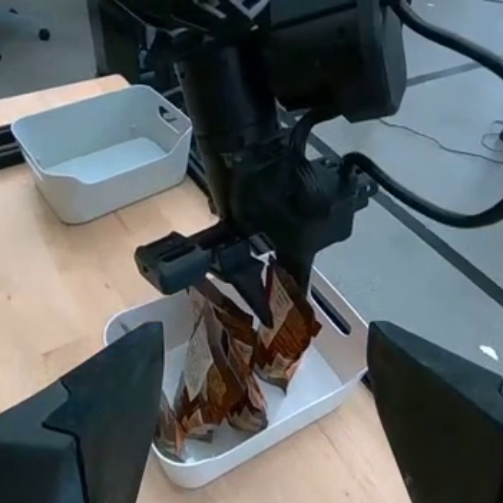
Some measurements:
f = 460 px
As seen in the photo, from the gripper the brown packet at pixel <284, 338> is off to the right.
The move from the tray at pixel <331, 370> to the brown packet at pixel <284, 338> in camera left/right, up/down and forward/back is 5.4 cm left, 4.2 cm up and 6.9 cm back.
